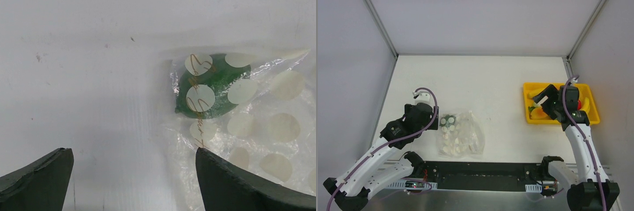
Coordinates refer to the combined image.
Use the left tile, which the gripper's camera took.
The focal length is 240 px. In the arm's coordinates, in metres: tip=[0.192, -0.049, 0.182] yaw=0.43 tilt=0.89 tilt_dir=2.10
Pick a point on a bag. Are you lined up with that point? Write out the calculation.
Bag: at (293, 127)
Going straight down, the gripper lands at: (146, 138)
Offset right in the picture ≈ 0.170 m
Offset up in the picture ≈ 0.016 m
Picture right, in the arm's axes = (cos(yaw), sin(yaw)) = (cos(0.43), sin(0.43)) = (0.909, 0.417)
Picture up, in the arm's axes = (-sin(yaw), cos(yaw)) = (-0.417, 0.909)
Move = offset right * picture right + offset up * picture up = 0.170 * (0.909, 0.417) + 0.016 * (-0.417, 0.909) = (0.148, 0.085) m
Goal = tip + move = (0.192, -0.049) + (0.148, 0.085) = (0.340, 0.036) m
Length of the move = sqrt(0.148^2 + 0.085^2) = 0.171 m
Lined up (within 0.02 m)? 0.171 >= 0.02, so no
